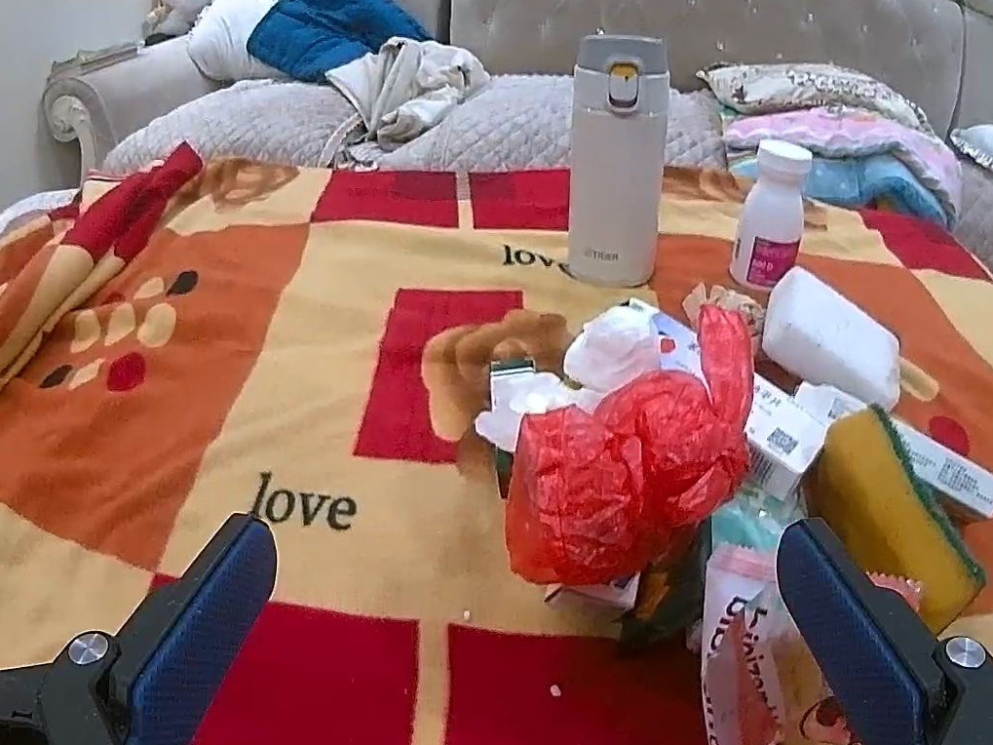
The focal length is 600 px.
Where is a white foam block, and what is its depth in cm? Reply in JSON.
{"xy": [833, 338], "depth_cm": 29.4}
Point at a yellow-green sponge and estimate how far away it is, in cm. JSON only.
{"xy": [897, 514], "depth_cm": 18.8}
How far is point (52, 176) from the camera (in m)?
1.214
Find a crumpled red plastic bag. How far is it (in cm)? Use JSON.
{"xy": [624, 475], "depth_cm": 19.0}
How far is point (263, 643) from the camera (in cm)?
20.5
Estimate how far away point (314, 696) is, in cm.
19.0
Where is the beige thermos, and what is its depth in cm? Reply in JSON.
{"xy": [619, 163], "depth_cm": 36.4}
